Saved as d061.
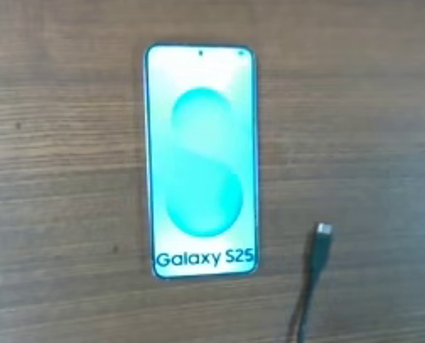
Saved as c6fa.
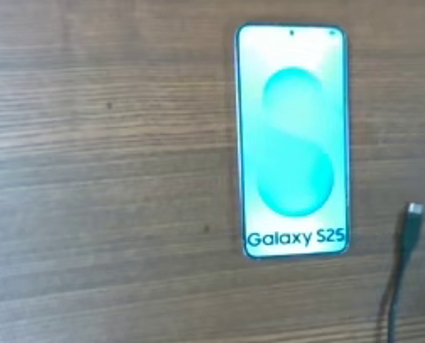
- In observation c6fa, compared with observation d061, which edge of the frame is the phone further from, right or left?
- Left
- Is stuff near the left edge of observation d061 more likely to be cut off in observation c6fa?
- No
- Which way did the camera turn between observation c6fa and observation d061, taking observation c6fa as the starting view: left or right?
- Right
